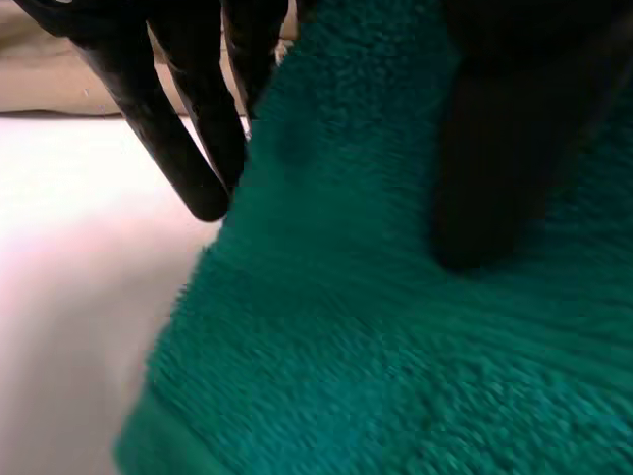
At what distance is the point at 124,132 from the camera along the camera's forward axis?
0.996ft

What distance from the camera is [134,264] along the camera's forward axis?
0.649ft

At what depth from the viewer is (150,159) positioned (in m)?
0.274

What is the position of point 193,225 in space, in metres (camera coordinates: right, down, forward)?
(-0.068, -0.006, 0.223)

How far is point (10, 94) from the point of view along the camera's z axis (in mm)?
307

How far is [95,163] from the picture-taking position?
0.261 meters

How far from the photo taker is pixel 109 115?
322mm

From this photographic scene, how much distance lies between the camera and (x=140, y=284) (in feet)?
0.623

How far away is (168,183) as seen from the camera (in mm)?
251

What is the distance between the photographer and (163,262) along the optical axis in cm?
20.0
